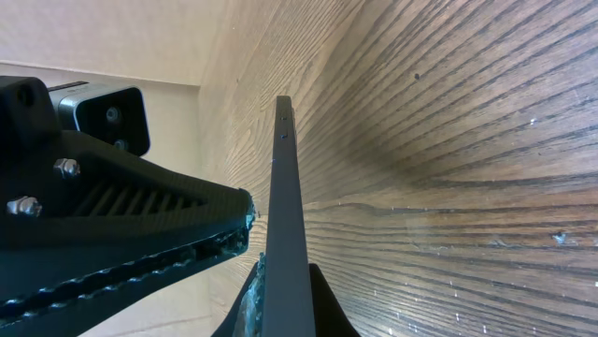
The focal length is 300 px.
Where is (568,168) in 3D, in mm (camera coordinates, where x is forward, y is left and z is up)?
(102, -92, -1)

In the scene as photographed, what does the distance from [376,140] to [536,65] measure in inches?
3.58

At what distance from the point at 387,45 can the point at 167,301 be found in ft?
2.678

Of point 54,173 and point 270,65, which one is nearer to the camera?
point 54,173

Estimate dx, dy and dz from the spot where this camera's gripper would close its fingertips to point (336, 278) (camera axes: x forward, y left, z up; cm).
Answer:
(14.0, -3.2, -5.1)

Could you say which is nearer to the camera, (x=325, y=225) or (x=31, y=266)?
(x=31, y=266)

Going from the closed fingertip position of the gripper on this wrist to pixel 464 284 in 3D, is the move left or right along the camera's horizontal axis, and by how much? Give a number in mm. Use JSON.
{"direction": "right", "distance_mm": 77}

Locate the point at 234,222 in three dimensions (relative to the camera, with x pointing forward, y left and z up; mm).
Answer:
(102, 21, -18)

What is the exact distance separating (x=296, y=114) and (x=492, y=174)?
0.192m

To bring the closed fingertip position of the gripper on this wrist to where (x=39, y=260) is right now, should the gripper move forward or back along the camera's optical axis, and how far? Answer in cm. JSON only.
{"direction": "back", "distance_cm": 2.1}

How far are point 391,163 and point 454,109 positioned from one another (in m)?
0.048

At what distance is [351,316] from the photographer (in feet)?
0.716

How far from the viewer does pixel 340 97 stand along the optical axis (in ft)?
0.735

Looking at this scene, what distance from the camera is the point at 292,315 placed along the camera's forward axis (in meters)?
0.064

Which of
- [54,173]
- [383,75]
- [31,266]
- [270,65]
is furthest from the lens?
[270,65]

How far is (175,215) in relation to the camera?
0.096m

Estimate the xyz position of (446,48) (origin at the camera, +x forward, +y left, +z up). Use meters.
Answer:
(0.143, -0.071, 0.057)

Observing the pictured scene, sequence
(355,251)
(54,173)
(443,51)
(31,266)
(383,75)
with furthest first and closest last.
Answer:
(355,251) → (383,75) → (443,51) → (54,173) → (31,266)

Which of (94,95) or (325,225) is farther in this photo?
(325,225)

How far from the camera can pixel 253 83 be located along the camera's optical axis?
0.408m

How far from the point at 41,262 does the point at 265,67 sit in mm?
325

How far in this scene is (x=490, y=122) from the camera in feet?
0.412

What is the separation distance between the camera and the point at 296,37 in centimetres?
28.6

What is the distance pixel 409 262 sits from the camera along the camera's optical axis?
167 mm

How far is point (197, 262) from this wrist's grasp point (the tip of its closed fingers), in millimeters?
33

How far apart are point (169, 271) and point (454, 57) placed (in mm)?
148

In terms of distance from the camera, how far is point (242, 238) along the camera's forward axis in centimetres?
10.6
